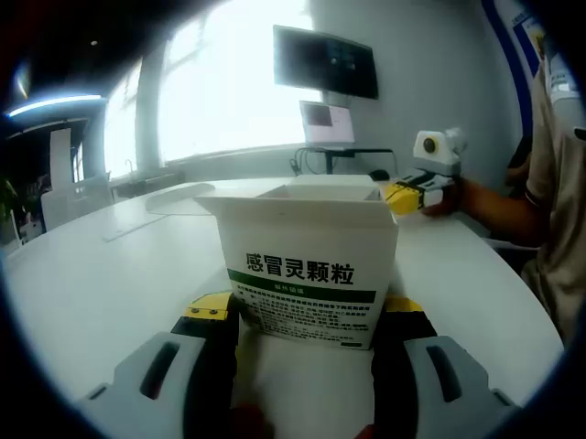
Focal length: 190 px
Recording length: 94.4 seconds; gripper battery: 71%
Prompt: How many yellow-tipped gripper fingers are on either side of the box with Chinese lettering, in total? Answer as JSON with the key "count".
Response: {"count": 2}

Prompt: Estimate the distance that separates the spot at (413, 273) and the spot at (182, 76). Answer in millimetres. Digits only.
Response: 2393

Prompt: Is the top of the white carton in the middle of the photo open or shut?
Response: Open

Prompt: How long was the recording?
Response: 94.4 seconds

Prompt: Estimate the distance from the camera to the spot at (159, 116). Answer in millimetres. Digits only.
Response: 1485

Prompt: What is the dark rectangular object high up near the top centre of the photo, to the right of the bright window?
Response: It is a display screen.

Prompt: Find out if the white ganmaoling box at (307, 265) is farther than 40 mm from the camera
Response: yes

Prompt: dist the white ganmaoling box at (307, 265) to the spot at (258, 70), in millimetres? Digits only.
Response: 1812

